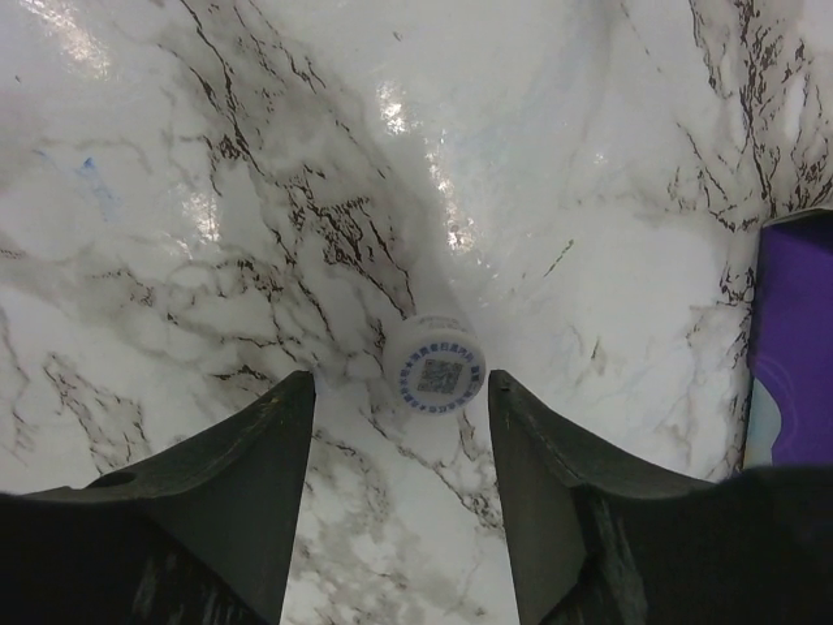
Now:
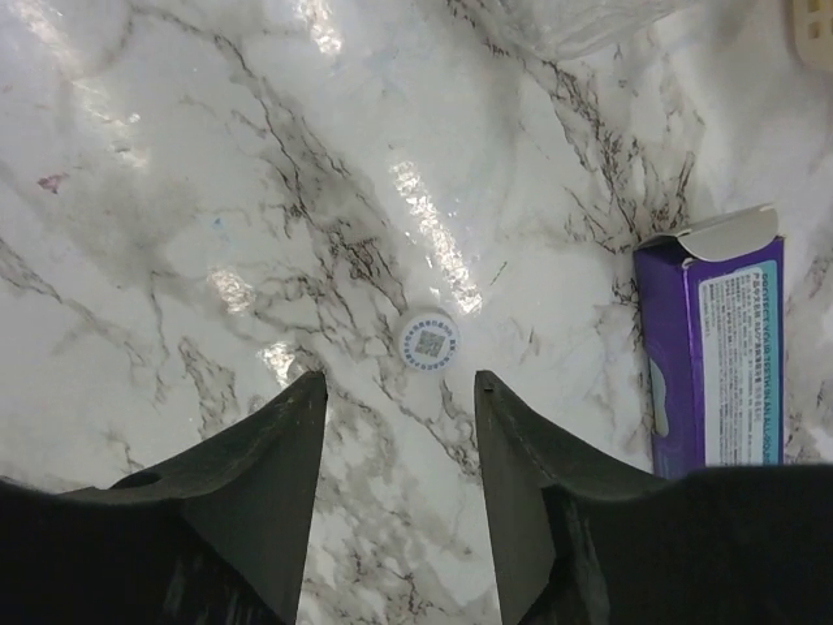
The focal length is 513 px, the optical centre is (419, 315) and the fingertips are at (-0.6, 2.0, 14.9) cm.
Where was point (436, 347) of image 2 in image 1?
[450, 381]
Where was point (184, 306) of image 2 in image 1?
[44, 305]
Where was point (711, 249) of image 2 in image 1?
out of view
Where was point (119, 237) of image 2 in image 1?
out of view
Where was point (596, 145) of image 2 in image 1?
[740, 51]
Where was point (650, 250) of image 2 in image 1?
[785, 228]
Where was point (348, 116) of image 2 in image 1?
out of view
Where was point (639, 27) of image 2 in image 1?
out of view
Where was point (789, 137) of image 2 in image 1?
out of view
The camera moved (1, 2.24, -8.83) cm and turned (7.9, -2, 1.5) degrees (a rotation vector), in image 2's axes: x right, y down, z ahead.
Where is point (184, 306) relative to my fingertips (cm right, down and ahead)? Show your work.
Match in image 1: (44, 305)
Lens distortion: small
Corrected for the turn = (44, 305) rotated by (-7.9, 2, -1.5) degrees = (69, 385)
Disparity in x = 69 - 184 = -115 px
Pixels from centre = 69 - 419 = -350 px
Depth = (focal length × move right - pixels from centre × move ahead) / disparity = (513 × 1 - (-350) × (-8.83)) / (-115) = (513 - 3090.5) / (-115) = -2577.5 / (-115) = 22.4 cm
Right of the camera = (x - centre x) × depth / focal length = (184 - 419) × 22.4 / 513 = -10.3 cm
Down from the camera = (y - centre y) × depth / focal length = (306 - 315) × 22.4 / 513 = -0.4 cm
From the fingertips = (right, down, depth) - fingertips = (-10.3, -0.4, 22.4) - (-0.6, 2.0, 14.9) = (-9.7, -2.4, 7.5) cm
Would closing now pinch that exact spot? no
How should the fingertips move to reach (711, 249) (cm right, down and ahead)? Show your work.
Match in image 1: out of view, so can't triangulate
Depth by eye ≈ 21.1 cm
Right of the camera = (x - centre x) × depth / focal length = (711 - 419) × 21.1 / 513 = 12.0 cm
Down from the camera = (y - centre y) × depth / focal length = (249 - 315) × 21.1 / 513 = -2.7 cm
From the fingertips = (right, down, depth) - fingertips = (12.0, -2.7, 21.1) - (-0.6, 2.0, 14.9) = (12.6, -4.7, 6.2) cm
Would closing now pinch that exact spot? no
